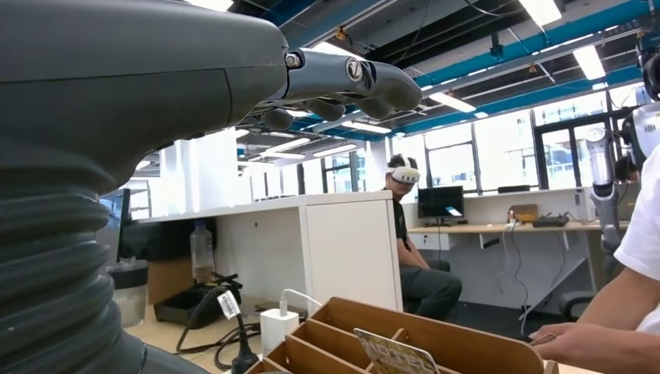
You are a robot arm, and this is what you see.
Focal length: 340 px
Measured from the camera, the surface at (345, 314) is 12.4 inches away.
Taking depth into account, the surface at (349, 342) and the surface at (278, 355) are 2.7 inches apart.
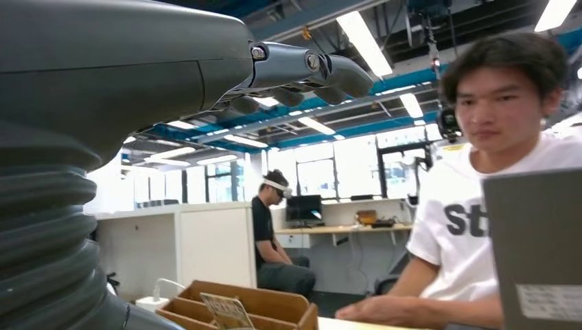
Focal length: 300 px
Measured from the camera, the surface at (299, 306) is 11.8 inches away.
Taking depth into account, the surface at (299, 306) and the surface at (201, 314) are 5.1 inches apart.
